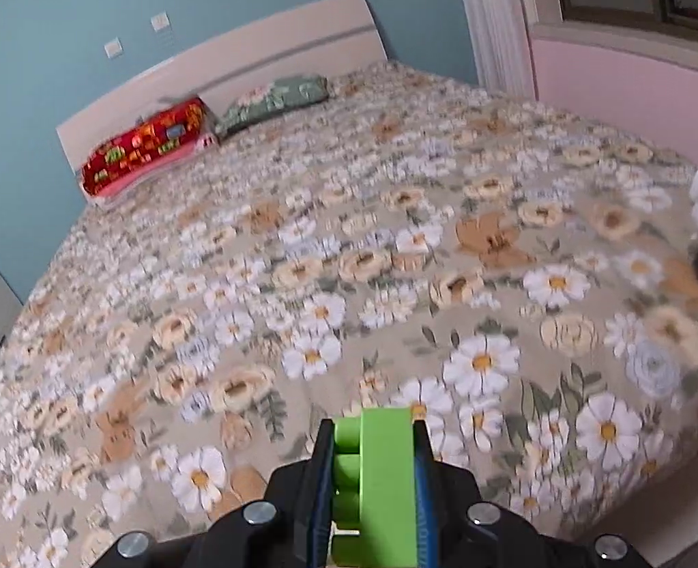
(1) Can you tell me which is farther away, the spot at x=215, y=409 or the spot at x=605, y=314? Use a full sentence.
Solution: Between the spot at x=215, y=409 and the spot at x=605, y=314, the more distant from the lens is the spot at x=215, y=409.
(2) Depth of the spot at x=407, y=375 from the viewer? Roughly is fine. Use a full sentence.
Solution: From the lens, the spot at x=407, y=375 is about 440mm away.
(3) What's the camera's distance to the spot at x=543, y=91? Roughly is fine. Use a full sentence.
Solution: Measured from the camera, the spot at x=543, y=91 is 1834mm away.
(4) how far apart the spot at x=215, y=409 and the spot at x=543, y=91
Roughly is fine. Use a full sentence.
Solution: The 3D distance between the spot at x=215, y=409 and the spot at x=543, y=91 comes to 2118mm.
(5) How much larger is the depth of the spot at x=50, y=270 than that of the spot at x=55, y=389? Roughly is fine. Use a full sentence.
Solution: Along the optical axis, the spot at x=50, y=270 is offset behind the spot at x=55, y=389 by 643mm.
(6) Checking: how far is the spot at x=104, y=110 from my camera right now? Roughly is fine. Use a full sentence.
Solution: From the lens, the spot at x=104, y=110 is about 1809mm away.
